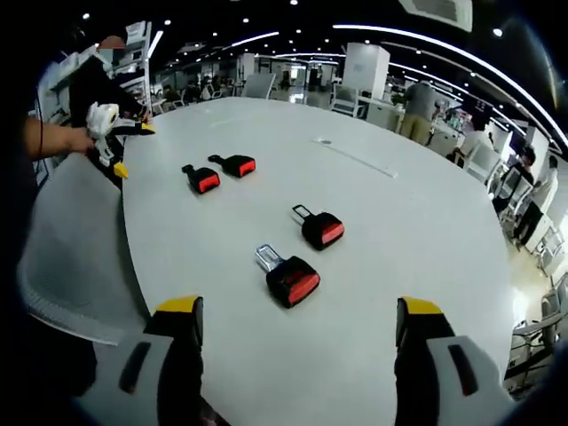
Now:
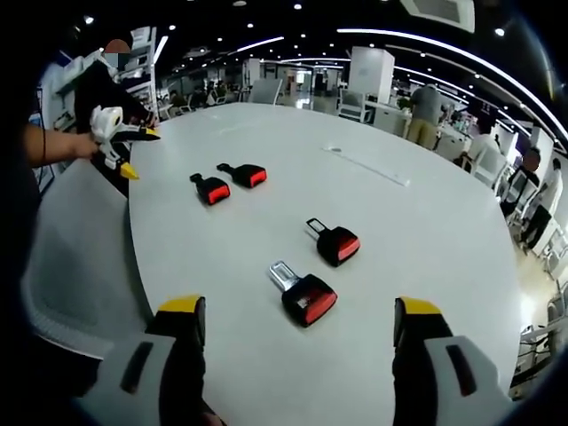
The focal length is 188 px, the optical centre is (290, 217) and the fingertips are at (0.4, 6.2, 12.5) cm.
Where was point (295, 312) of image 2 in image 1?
[279, 293]
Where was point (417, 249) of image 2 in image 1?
[404, 237]
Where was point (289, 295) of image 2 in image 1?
[273, 276]
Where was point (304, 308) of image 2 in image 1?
[287, 289]
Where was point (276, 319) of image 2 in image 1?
[260, 300]
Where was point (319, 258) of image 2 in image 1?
[304, 242]
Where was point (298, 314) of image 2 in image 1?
[281, 295]
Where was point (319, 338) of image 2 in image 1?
[303, 319]
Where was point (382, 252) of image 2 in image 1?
[367, 238]
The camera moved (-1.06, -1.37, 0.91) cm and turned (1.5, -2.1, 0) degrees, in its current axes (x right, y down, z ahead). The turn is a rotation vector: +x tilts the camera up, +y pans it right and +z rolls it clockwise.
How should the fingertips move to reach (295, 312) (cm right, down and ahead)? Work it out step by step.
Same point in image 1: (279, 293)
Lens distortion: too large to triangulate
Depth by eye: about 17.8 cm
Right of the camera: about 0.5 cm
Down from the camera: about 10.0 cm
Offset = (right, down, depth) - fingertips = (0.5, 10.0, 17.8) - (0.4, 6.2, 12.5) = (0.1, 3.8, 5.3) cm
Between the fingers? no
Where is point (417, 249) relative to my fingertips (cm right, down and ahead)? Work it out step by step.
Same point in image 1: (404, 237)
Lens distortion: too large to triangulate
Depth by eye: about 26.7 cm
Right of the camera: about 21.8 cm
Down from the camera: about 5.6 cm
Offset = (right, down, depth) - fingertips = (21.8, 5.6, 26.7) - (0.4, 6.2, 12.5) = (21.4, -0.6, 14.2) cm
Between the fingers? no
